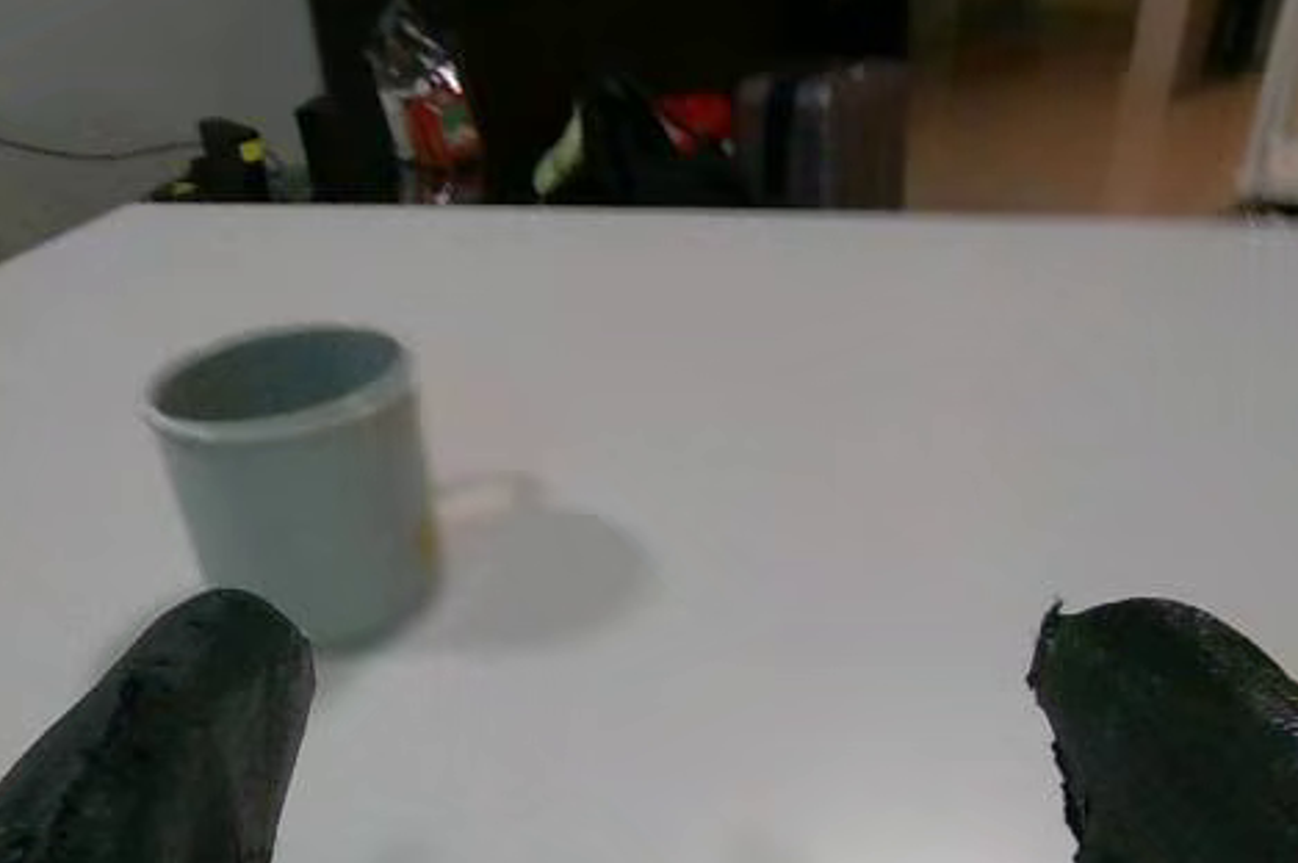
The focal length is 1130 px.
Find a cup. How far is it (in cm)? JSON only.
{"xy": [297, 477], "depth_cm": 31.9}
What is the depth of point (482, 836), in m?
0.282
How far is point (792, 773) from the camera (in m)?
0.291
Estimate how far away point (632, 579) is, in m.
0.374
